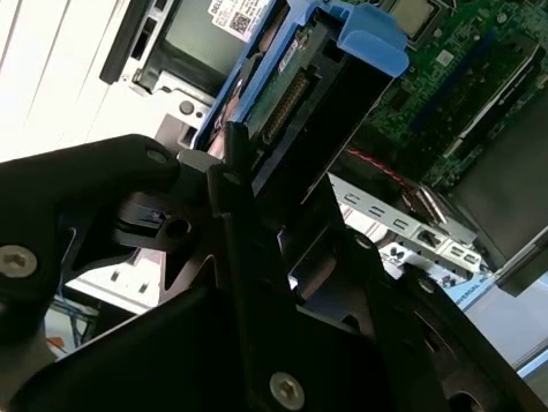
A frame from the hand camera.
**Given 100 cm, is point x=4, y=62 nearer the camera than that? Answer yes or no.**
yes

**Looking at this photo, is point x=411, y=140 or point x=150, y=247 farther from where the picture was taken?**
point x=411, y=140

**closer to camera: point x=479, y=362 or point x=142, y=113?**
point x=479, y=362

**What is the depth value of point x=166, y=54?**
27.9 cm

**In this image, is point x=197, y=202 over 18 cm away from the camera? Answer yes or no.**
no

